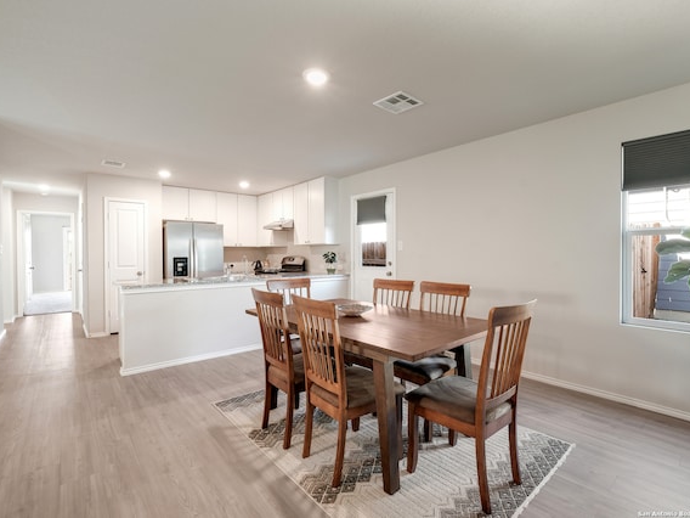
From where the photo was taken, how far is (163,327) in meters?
3.80

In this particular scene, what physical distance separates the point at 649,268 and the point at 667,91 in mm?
1320

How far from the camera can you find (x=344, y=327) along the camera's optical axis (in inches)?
86.3

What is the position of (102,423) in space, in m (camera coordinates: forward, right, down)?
(2.56, -1.75, 1.19)

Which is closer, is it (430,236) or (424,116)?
(424,116)

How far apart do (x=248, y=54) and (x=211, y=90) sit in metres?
0.61

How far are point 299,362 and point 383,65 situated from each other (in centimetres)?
204

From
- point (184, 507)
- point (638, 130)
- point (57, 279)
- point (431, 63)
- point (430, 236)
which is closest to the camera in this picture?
point (184, 507)

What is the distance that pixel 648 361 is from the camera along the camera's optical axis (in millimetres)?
2605

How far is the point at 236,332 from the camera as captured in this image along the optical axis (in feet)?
14.2

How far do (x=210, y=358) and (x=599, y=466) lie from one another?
3.69m

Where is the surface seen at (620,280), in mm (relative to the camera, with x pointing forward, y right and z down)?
(2738, 2208, 171)

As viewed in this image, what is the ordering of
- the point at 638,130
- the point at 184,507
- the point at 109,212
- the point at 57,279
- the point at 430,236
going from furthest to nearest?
the point at 57,279, the point at 109,212, the point at 430,236, the point at 638,130, the point at 184,507

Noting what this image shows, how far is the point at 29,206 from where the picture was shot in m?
6.91

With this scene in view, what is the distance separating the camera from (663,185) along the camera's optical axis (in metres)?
2.54

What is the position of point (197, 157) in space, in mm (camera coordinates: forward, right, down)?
(4259, -1781, -1227)

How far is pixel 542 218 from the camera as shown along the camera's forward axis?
125 inches

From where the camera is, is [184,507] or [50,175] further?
[50,175]

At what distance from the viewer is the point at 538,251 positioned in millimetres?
3207

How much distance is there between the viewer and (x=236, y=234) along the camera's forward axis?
21.9ft

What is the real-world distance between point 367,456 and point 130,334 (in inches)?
110

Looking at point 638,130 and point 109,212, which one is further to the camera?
point 109,212

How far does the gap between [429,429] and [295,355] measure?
42.5 inches
